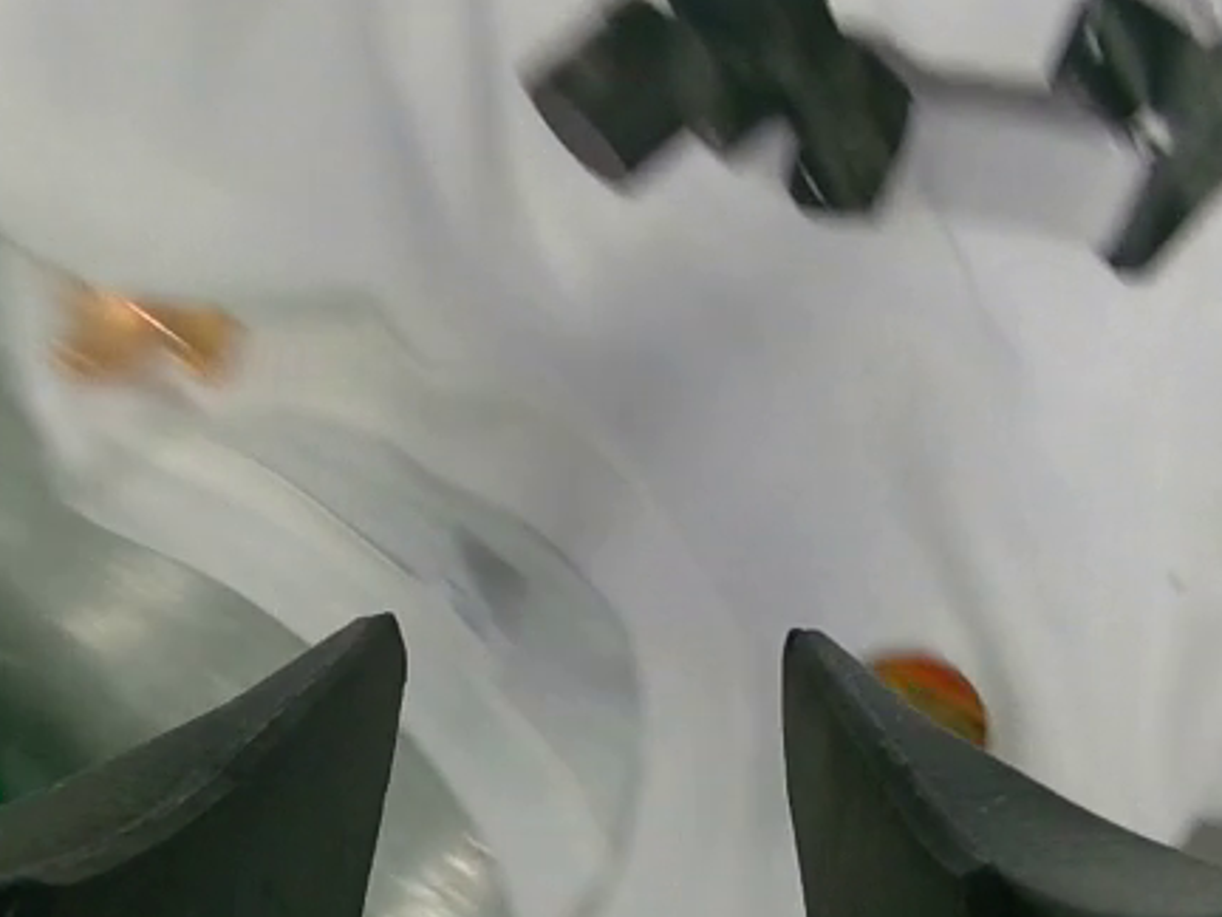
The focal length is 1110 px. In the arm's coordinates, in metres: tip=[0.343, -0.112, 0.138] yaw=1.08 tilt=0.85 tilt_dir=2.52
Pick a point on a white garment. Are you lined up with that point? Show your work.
White garment: at (205, 60)
Where the gripper would land if it went straight down: (537, 568)
Offset right in the image ≈ -0.075 m
Offset up in the image ≈ 0.113 m
Image right, in the arm's axes = (cos(yaw), sin(yaw)) = (cos(1.08), sin(1.08)) = (0.471, 0.882)
Image up, in the arm's axes = (-sin(yaw), cos(yaw)) = (-0.882, 0.471)
Move = offset right × image right + offset up × image up = -0.075 × (0.471, 0.882) + 0.113 × (-0.882, 0.471) = (-0.135, -0.013) m
New position = tip + move = (0.343, -0.112) + (-0.135, -0.013) = (0.208, -0.125) m
Length of the move = √((-0.135)² + (-0.013)²) = 0.136 m
Lined up (within 0.02 m)? 0.136 ≥ 0.02, so no
